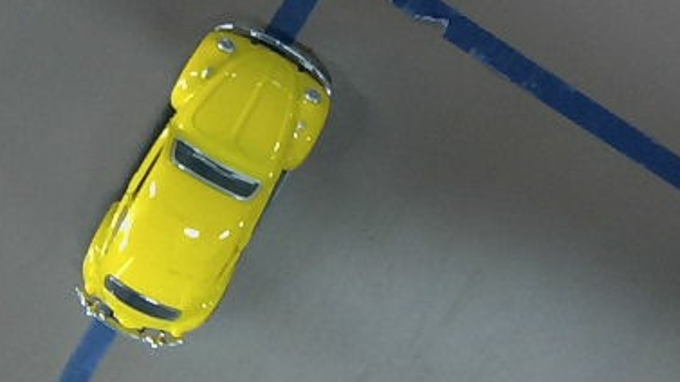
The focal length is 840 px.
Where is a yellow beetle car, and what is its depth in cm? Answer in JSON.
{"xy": [208, 186], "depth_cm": 25.7}
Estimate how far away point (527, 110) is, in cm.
29.2
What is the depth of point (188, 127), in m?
0.26
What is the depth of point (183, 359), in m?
0.31
